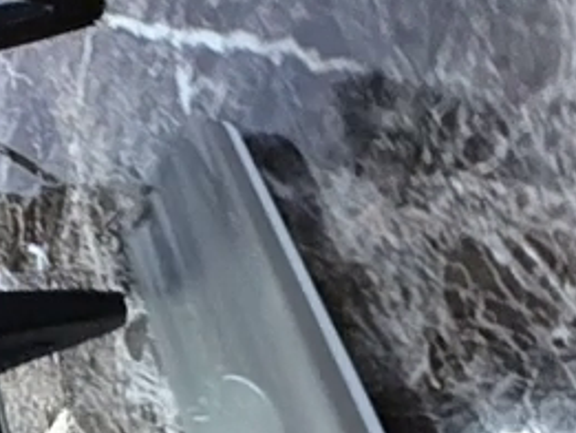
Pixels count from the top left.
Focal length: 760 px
which farther the spot at pixel (137, 166) or the spot at pixel (321, 215): the spot at pixel (137, 166)
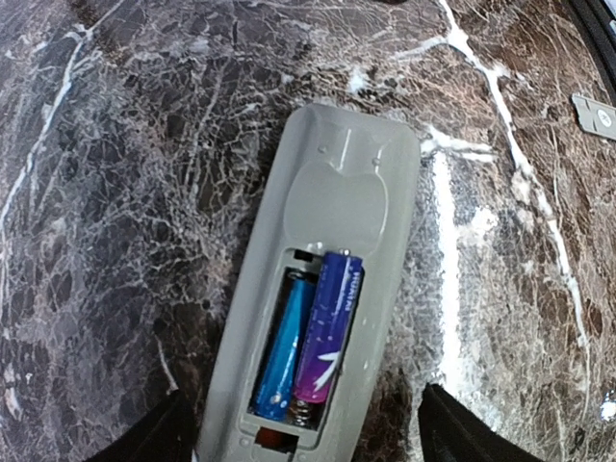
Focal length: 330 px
which farther the spot at pixel (229, 55) or the spot at pixel (223, 276): the spot at pixel (229, 55)
